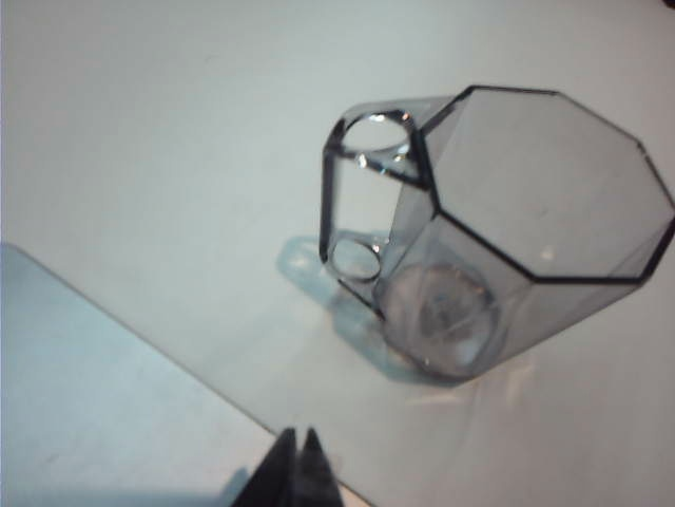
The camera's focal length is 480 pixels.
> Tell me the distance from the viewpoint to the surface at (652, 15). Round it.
42 cm.
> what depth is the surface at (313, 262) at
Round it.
23 cm.
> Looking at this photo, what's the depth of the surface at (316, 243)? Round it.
24 cm.
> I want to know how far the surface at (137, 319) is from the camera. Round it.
20 cm.
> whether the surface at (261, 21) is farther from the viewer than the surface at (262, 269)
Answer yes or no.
Yes.
